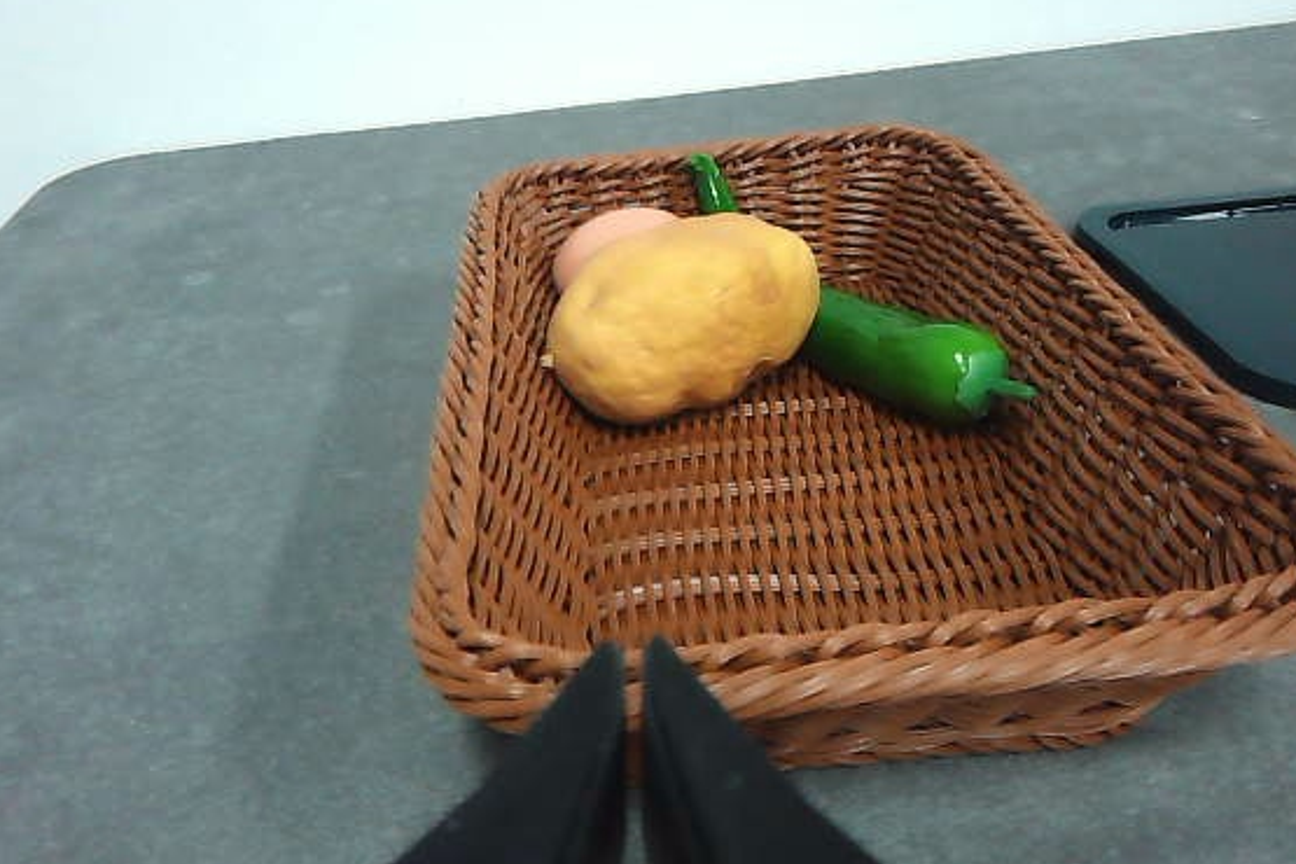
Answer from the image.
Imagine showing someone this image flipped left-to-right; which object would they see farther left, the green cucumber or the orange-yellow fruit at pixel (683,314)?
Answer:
The green cucumber
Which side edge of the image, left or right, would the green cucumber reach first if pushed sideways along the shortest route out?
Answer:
Right
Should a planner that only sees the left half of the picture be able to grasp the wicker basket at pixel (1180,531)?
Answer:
No
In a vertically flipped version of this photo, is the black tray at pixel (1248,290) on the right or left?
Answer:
Right
